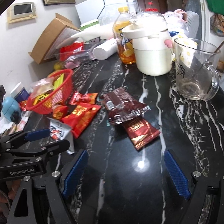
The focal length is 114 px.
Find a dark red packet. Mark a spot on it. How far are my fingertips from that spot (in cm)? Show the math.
Where the fingertips would meet: pixel (127, 150), depth ≈ 12.9 cm
Dark red packet: pixel (140, 130), depth ≈ 16.8 cm
Ahead = object depth − fingertip depth = 16.8 − 12.9 = 3.9 cm
Right of the fingertips ≈ 2.0 cm
Down from the fingertips ≈ -1.9 cm
Total distance = √(ahead² + right² + down²) = √(3.9² + 2.0² + (-1.9)²) = 4.8 cm
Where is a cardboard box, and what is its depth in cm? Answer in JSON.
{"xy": [53, 41], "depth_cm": 34.0}
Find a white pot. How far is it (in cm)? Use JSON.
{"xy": [151, 52], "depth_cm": 21.1}
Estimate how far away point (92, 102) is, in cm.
24.5
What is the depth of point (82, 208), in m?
0.12
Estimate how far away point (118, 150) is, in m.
0.17
